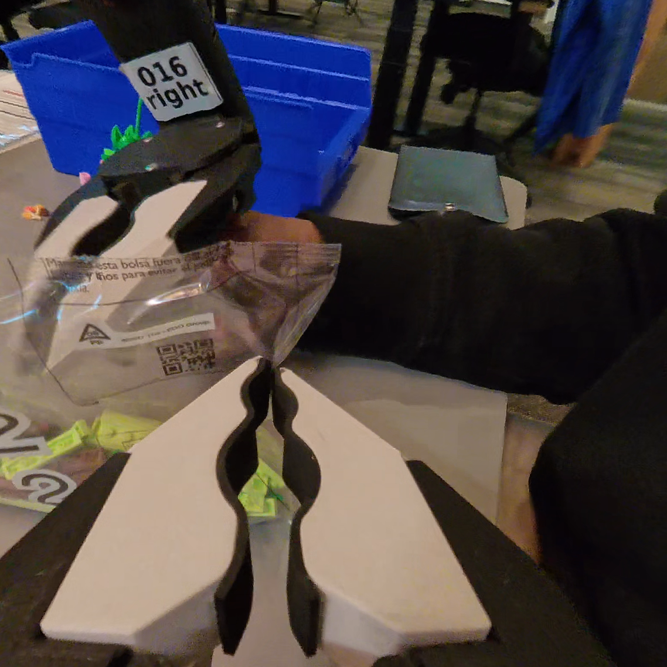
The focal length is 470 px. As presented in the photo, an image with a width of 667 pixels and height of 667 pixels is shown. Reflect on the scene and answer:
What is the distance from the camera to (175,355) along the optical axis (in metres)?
0.13

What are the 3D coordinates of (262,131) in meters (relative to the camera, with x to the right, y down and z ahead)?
(-0.063, -0.156, 0.411)

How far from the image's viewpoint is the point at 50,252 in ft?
0.60

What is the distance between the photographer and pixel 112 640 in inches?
2.11

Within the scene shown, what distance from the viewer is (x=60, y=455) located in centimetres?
15.2

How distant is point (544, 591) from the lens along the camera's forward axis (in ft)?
0.23

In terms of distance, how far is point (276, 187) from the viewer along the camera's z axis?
44.0 centimetres

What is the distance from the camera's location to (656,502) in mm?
202

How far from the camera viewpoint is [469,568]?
2.80 inches

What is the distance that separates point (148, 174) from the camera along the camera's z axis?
21.5 centimetres
